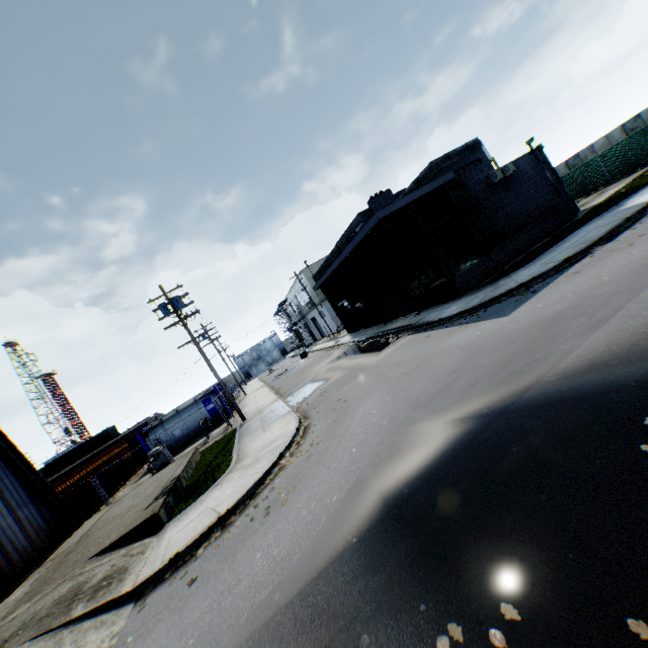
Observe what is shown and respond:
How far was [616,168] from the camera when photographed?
76.2 ft

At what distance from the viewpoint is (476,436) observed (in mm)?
5383

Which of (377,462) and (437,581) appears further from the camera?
(377,462)

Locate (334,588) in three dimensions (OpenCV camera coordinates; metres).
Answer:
(0.14, 3.39, 4.15)

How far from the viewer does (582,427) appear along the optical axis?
4242 mm

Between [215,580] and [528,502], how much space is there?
5.54 metres

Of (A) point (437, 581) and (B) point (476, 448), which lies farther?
(B) point (476, 448)

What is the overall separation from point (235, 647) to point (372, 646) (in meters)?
2.15

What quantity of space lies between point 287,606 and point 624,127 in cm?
3894

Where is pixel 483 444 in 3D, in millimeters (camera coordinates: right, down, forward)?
(2501, 1898, 5082)

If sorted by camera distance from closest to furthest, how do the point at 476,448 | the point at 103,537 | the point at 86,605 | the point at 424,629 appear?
the point at 424,629 → the point at 476,448 → the point at 86,605 → the point at 103,537

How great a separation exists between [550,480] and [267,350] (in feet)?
243

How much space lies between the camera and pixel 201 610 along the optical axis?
534 cm

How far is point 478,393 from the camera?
671 centimetres

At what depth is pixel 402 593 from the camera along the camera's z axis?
3.55 metres

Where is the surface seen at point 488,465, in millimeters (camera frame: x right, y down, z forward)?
(2339, 2008, 4605)

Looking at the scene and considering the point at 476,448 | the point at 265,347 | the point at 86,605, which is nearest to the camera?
the point at 476,448

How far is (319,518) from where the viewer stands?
19.1 ft

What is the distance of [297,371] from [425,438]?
86.2 ft

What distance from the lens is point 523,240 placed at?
18000mm

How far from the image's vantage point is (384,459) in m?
6.45

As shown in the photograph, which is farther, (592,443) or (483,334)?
(483,334)

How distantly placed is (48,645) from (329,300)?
2937cm
